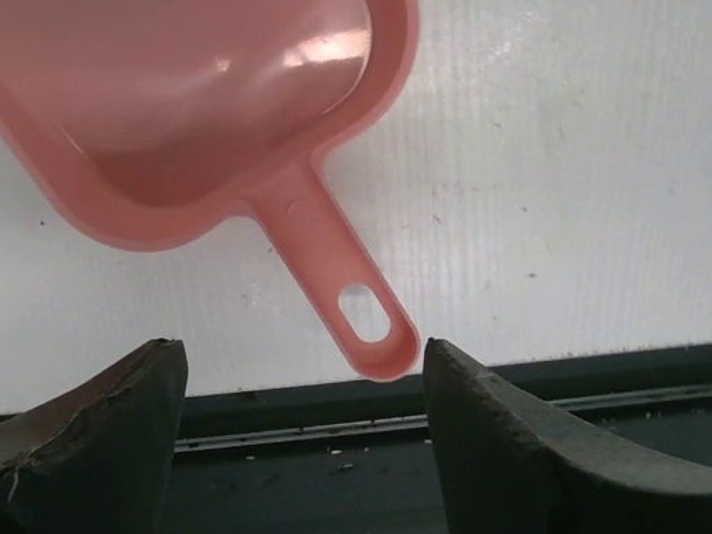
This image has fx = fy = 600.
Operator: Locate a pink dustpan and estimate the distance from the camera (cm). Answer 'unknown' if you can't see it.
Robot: [170, 81], 21.3 cm
